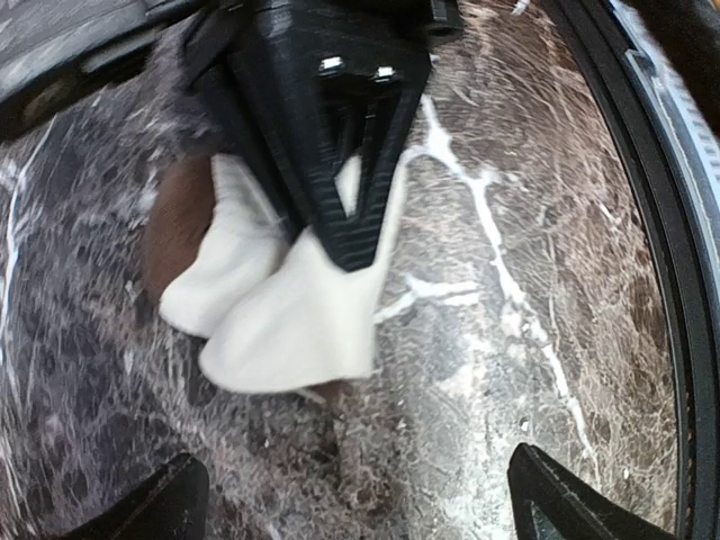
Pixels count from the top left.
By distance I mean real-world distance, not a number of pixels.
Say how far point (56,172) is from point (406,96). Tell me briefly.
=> Somewhere around 6.8 inches.
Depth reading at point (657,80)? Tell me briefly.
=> Around 7.6 inches.
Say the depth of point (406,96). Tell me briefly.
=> Looks like 4.6 inches.
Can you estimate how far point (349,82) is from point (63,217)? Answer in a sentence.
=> My estimate is 5.7 inches.
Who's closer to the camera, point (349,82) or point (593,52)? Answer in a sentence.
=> It's point (349,82).
